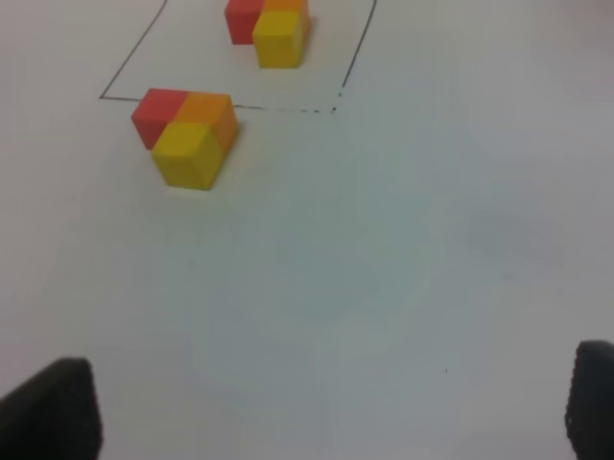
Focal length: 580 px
### need distance point <502, 172> to the template at <273, 24>
Straight line: 26.5 cm.

### Point <344, 392> further away than the template at <273, 24>?
No

### If you measured from the camera, how much farther would point <502, 172> be than point <35, 430>?
Roughly 38.2 cm farther from the camera.

### Which is further into the scene, point <518, 238> or point <490, 52>?
Point <490, 52>.

### Find which of point <502, 39> and point <422, 174> lies farther from the camera.
point <502, 39>

